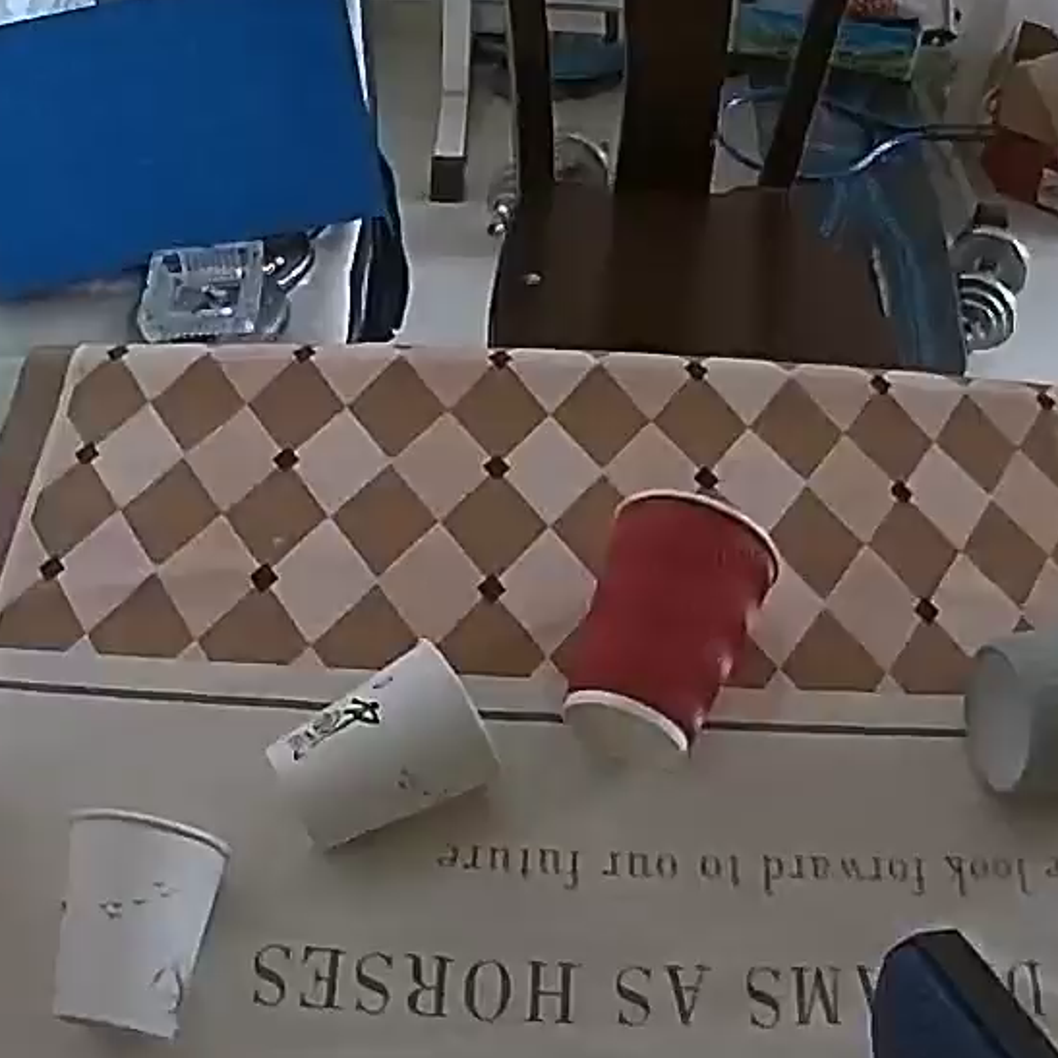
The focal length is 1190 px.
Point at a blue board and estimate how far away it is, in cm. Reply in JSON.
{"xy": [159, 124], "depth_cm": 116.9}
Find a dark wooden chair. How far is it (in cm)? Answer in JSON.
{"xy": [681, 57], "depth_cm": 122.1}
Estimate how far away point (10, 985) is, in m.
0.519
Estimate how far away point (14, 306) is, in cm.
123.4
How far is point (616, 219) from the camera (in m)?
1.348
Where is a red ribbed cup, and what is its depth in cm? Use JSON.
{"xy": [666, 621], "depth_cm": 53.7}
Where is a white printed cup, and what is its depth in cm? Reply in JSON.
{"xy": [385, 743], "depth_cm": 51.7}
